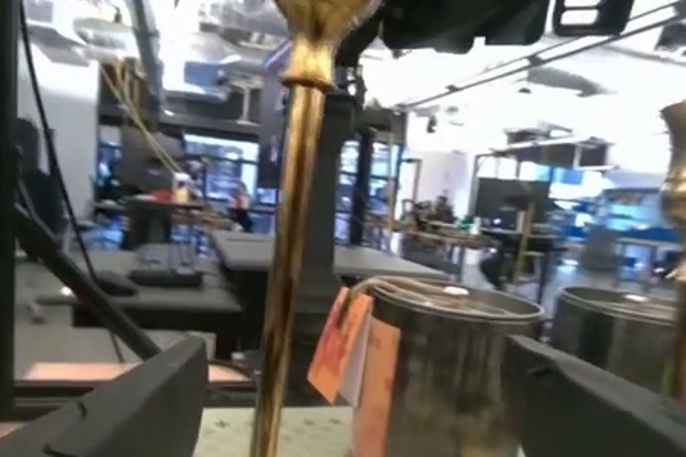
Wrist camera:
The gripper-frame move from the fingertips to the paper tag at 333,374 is 0.0 centimeters left, 6.9 centimeters down and 10.3 centimeters forward.
